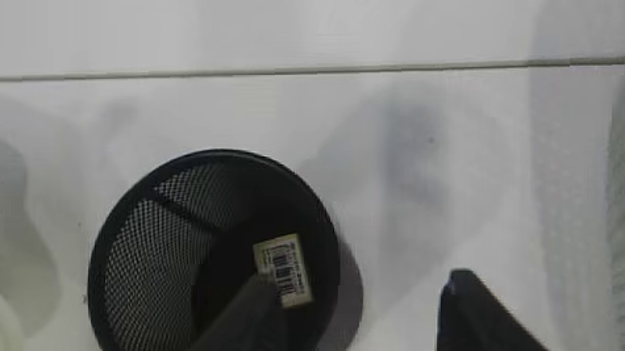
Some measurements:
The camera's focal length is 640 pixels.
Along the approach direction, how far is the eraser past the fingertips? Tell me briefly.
Still 14.9 centimeters.
